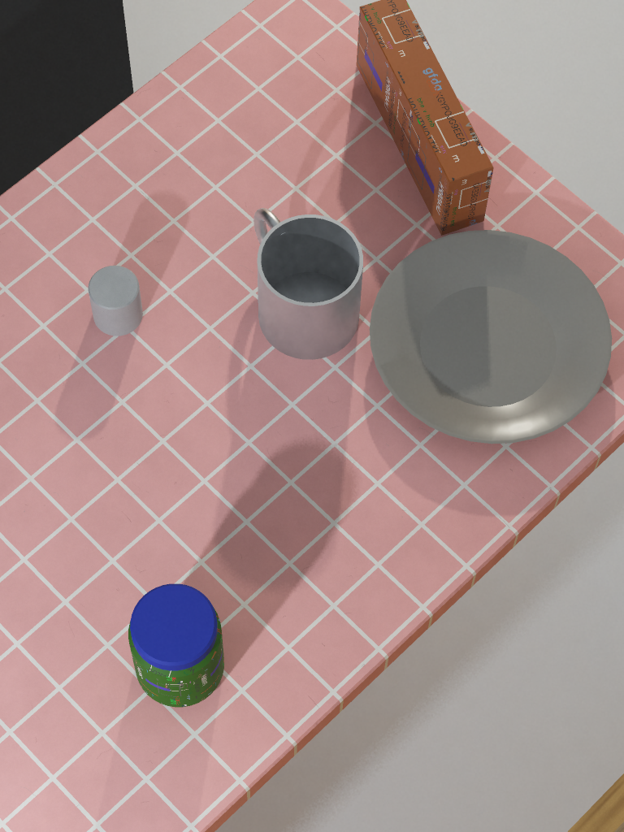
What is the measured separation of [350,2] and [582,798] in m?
1.112

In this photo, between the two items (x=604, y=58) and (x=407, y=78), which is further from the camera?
(x=604, y=58)

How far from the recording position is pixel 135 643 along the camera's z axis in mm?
1343

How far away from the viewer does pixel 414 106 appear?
1.563m

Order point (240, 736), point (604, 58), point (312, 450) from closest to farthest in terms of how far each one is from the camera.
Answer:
1. point (240, 736)
2. point (312, 450)
3. point (604, 58)

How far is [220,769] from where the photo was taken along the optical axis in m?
1.403

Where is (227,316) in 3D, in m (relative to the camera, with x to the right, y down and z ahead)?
(-0.071, -0.083, 1.571)

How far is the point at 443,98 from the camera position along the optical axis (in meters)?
1.567

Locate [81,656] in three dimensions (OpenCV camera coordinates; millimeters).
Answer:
(-177, 184, 1440)

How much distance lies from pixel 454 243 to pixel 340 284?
0.102 meters

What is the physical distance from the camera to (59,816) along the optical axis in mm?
1385

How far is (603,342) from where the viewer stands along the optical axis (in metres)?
1.539

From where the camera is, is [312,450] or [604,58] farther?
[604,58]

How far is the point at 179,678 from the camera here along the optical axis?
135.5 cm

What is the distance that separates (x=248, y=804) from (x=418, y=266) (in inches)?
29.48

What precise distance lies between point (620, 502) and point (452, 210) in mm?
739

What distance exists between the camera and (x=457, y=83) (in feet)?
8.120

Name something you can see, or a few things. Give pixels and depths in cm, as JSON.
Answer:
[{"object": "plate", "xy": [491, 336], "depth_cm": 156.1}, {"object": "jar", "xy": [176, 645], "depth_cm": 134.1}]
